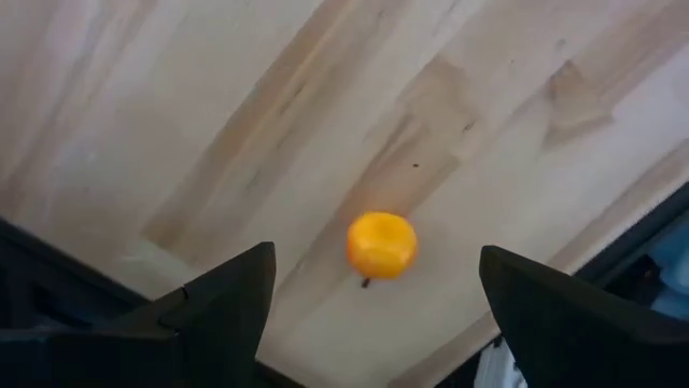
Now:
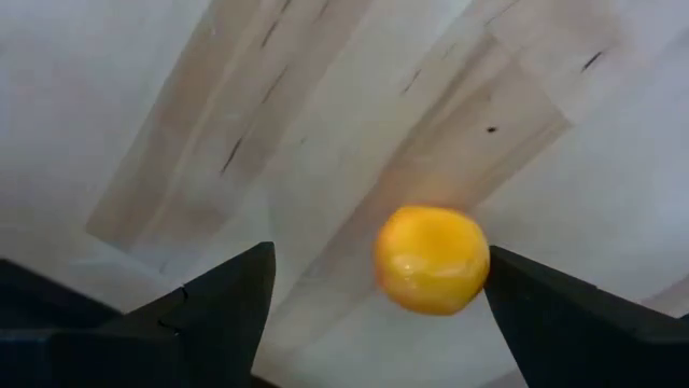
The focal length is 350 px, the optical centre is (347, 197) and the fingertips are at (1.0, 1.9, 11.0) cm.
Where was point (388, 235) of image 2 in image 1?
[355, 229]
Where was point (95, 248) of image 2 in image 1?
[143, 248]
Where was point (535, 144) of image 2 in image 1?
[443, 175]
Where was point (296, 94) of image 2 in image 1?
[297, 144]
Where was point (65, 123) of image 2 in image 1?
[144, 157]
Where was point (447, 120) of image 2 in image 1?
[388, 160]
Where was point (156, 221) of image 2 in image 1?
[193, 227]
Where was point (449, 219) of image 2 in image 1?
[394, 219]
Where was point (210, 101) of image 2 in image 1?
[243, 147]
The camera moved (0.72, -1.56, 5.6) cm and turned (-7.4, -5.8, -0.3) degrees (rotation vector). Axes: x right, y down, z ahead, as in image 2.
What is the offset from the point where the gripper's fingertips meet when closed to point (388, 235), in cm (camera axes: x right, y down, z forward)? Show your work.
Same point in image 1: (355, 229)
Lens distortion: small
Corrected for the turn = (355, 229) rotated by (7.4, 5.8, 0.3) degrees = (391, 184)
Shift in y = 184 - 235 = -51 px
Pixels from centre = 184 - 197 = -13 px
Depth = (focal length * move down - pixels from centre * move ahead) / shift = (350 * (-1.56) - (-13) * 5.6) / (-51) = (-546 - (-72.8)) / (-51) = -473.2 / (-51) = 9.3 cm
Right of the camera = (x - centre x) * depth / focal length = (388 - 347) * 9.3 / 350 = 1.1 cm
Down from the camera = (y - centre y) * depth / focal length = (235 - 197) * 9.3 / 350 = 1.0 cm
Offset = (right, down, depth) - fingertips = (1.1, 1.0, 9.3) - (1.0, 1.9, 11.0) = (0.1, -0.9, -1.7) cm
Between the fingers? maybe
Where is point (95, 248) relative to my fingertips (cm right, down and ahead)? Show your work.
Same point in image 1: (143, 248)
Lens distortion: small
Corrected for the turn = (143, 248) rotated by (7.4, 5.8, 0.3) degrees = (190, 200)
Shift in x = 190 - 95 = 95 px
Pixels from centre = 190 - 347 = -157 px
Depth = (focal length * move right - pixels from centre * move ahead) / shift = (350 * 0.72 - (-157) * 5.6) / 95 = (252 - (-879.2)) / 95 = 1131.2 / 95 = 11.9 cm
Right of the camera = (x - centre x) * depth / focal length = (95 - 347) * 11.9 / 350 = -8.6 cm
Down from the camera = (y - centre y) * depth / focal length = (248 - 197) * 11.9 / 350 = 1.7 cm
Offset = (right, down, depth) - fingertips = (-8.6, 1.7, 11.9) - (1.0, 1.9, 11.0) = (-9.6, -0.2, 0.9) cm
Between the fingers? no
